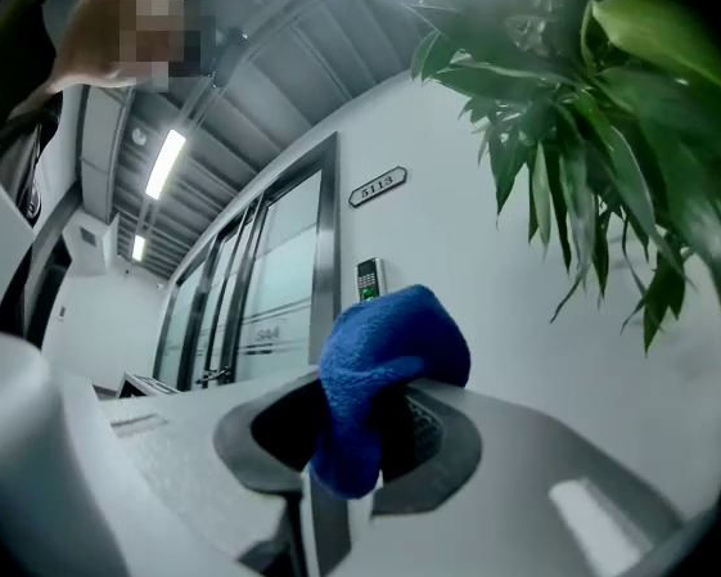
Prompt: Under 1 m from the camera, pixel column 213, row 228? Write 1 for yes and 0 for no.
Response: 0

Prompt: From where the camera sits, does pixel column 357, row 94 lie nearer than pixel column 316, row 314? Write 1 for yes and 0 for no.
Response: 0

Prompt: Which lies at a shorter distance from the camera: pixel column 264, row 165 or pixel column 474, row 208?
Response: Pixel column 474, row 208

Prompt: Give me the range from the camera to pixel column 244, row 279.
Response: 1.158 m

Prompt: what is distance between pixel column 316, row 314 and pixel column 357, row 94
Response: 2.103 m

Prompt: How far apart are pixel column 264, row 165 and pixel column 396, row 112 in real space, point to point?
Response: 1.839 m

